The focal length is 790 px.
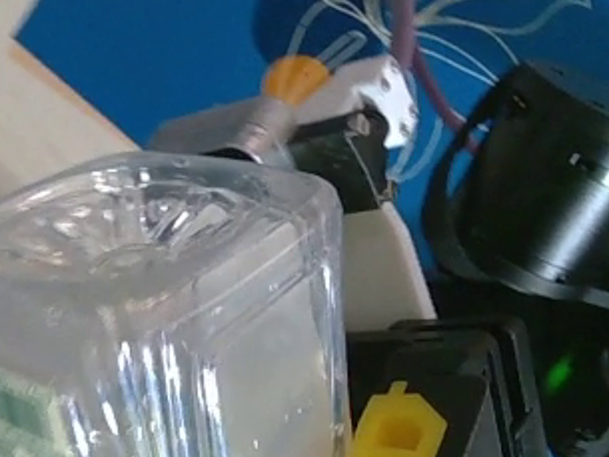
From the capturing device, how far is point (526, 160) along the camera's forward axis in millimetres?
235

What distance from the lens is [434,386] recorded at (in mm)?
167

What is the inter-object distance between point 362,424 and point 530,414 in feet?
0.16

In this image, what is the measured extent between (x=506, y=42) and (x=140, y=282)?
0.58 metres

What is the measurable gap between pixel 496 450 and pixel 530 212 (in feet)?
0.30

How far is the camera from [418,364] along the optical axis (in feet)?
0.57

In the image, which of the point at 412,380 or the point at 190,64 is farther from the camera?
the point at 190,64

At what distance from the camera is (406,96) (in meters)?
0.21

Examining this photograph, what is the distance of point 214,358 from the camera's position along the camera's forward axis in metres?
0.12

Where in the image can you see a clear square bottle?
(142, 456)

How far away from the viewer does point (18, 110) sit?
71.4cm

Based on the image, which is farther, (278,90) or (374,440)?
(278,90)

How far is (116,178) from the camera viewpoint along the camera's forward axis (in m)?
0.14

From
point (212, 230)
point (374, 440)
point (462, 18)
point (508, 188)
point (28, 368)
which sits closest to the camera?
point (28, 368)

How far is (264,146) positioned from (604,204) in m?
0.11

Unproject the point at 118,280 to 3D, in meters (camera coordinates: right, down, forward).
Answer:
(-0.028, 0.008, 0.116)

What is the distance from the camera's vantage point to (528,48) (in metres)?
0.64

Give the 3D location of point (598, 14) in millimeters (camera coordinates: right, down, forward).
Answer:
(226, -164, 626)
